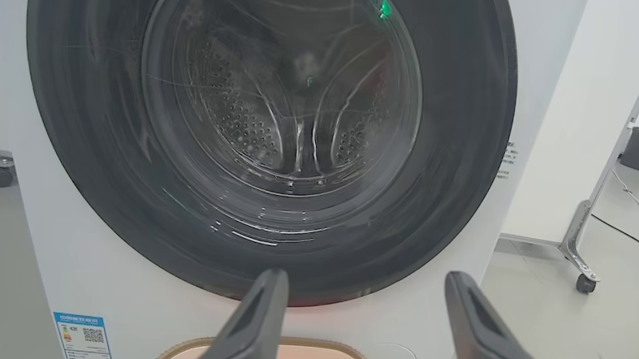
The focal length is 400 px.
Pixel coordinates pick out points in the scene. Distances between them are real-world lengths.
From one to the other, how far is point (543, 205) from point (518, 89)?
33.29 inches

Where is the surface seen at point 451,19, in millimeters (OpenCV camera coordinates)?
(129, -155, 398)

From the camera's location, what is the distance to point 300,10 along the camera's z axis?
0.46 metres

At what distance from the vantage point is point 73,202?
0.53 metres

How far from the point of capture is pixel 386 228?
0.47 m

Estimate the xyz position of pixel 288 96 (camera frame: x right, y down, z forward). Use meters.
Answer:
(-0.034, -0.097, 0.502)

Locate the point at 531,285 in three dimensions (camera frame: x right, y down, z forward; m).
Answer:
(0.563, 0.276, 0.964)

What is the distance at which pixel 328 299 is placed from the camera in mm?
497

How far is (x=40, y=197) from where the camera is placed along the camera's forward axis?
531 millimetres

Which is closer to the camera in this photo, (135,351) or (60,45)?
(60,45)

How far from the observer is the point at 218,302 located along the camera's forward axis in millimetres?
559

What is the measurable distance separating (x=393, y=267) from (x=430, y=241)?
5.7cm

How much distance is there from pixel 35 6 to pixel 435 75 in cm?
38.4

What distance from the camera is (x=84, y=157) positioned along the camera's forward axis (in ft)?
1.51

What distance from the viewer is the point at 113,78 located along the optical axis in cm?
45.2

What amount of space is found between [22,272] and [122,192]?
0.44 meters

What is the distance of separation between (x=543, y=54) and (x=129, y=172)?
1.540 feet

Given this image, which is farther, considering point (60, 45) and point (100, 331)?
point (100, 331)

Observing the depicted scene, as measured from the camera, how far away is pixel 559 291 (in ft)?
3.11

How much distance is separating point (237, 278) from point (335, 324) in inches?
6.37
